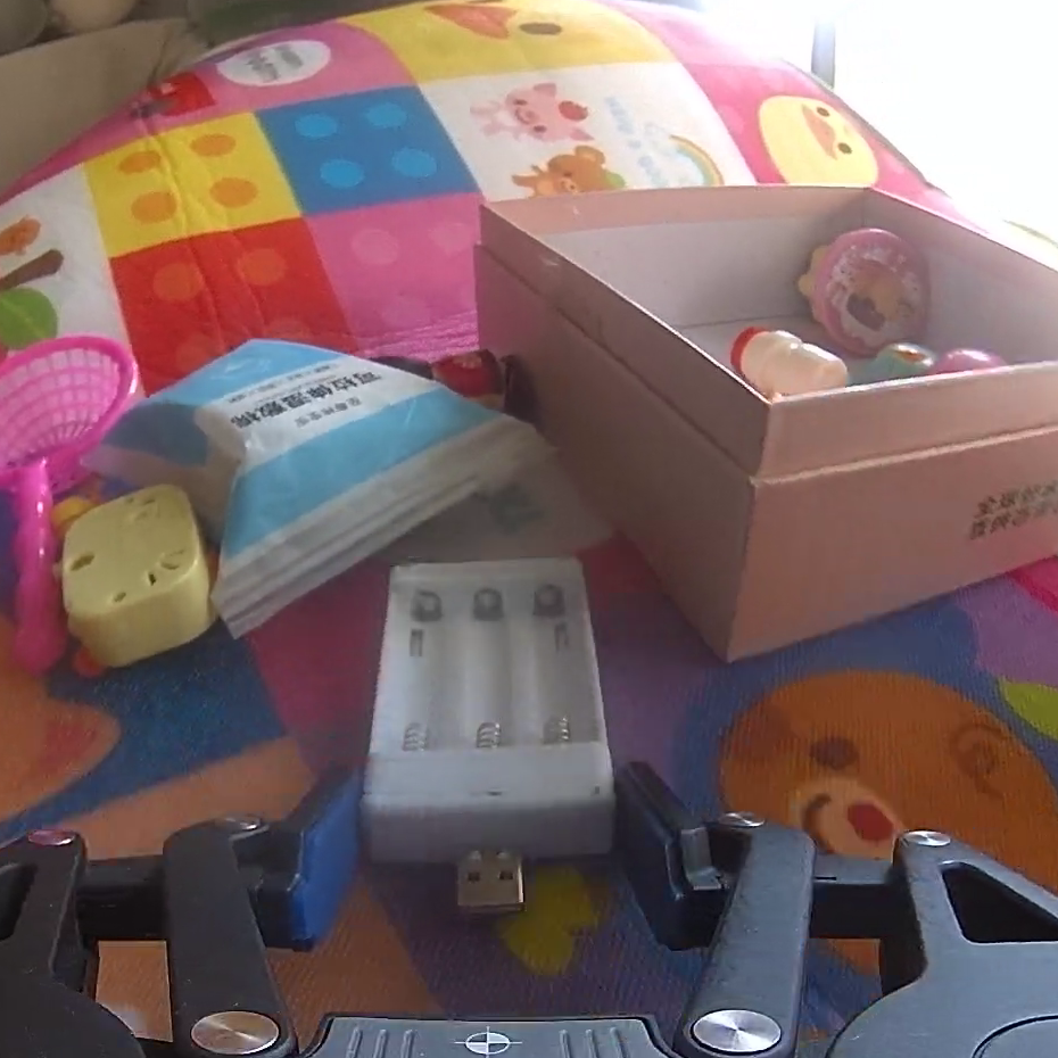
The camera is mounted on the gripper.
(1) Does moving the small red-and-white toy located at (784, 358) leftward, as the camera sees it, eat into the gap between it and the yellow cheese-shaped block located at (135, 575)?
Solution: yes
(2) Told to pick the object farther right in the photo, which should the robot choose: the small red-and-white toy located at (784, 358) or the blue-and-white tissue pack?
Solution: the small red-and-white toy
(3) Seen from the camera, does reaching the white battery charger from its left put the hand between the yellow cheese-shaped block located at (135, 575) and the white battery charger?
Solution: yes
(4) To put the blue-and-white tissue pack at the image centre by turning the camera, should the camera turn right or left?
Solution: left
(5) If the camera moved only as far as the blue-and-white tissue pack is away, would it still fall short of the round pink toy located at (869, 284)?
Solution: yes
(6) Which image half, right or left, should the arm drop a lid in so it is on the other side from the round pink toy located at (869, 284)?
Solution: left
